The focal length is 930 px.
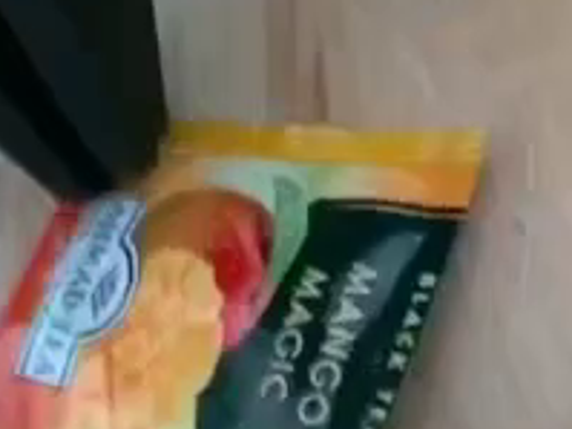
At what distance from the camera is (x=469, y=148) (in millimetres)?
129

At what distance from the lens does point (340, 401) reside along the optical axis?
0.124m

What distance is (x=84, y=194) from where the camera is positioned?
0.160 metres

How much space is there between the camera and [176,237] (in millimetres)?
150

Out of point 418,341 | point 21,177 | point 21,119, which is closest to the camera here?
point 418,341

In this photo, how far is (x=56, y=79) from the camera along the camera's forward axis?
151 mm

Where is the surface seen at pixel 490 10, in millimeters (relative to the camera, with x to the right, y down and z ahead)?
(30, -29, 137)

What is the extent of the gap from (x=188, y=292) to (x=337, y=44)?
45mm

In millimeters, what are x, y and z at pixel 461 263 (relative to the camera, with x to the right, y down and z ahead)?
(24, 7, 124)

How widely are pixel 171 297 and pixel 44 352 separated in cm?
2.6

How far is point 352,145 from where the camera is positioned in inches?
5.50

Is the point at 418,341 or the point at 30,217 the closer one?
the point at 418,341

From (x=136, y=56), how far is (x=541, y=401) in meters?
0.085

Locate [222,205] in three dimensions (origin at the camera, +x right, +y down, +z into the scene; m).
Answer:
(-0.010, -0.001, 0.147)

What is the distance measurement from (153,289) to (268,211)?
2.3 centimetres

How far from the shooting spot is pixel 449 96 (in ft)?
0.442

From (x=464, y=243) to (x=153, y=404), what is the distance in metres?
0.052

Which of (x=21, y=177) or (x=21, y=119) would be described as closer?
(x=21, y=119)

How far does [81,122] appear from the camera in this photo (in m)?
0.154

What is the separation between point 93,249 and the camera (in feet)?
0.517

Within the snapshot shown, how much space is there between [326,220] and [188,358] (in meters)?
0.029

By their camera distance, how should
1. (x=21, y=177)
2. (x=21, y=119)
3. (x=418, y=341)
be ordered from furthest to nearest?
(x=21, y=177) → (x=21, y=119) → (x=418, y=341)
